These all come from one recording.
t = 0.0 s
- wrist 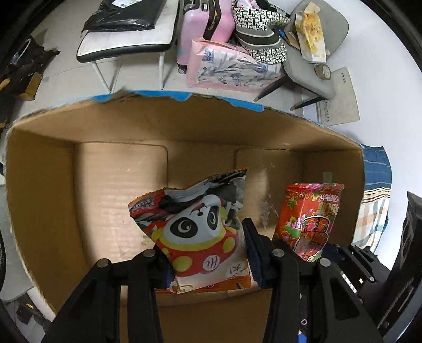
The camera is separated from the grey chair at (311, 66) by 0.59 m.
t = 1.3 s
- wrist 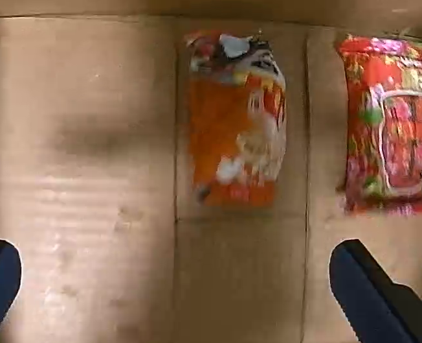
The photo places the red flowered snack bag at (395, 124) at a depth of 0.21 m.
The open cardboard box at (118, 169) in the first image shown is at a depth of 0.15 m.
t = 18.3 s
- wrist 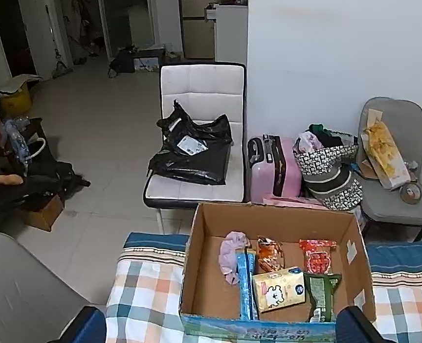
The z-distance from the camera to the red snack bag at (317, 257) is 0.57 m.
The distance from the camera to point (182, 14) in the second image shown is 0.21 m.
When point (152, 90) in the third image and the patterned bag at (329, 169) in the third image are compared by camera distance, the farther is point (152, 90) in the third image.
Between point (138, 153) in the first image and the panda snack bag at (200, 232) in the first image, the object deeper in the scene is point (138, 153) in the first image.
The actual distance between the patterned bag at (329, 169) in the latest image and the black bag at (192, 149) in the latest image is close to 0.59 m.
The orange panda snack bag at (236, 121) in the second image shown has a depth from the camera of 0.18 m.
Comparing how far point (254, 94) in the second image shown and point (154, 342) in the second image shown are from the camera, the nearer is point (254, 94) in the second image shown.
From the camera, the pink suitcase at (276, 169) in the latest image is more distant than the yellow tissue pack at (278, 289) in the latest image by 0.75 m.
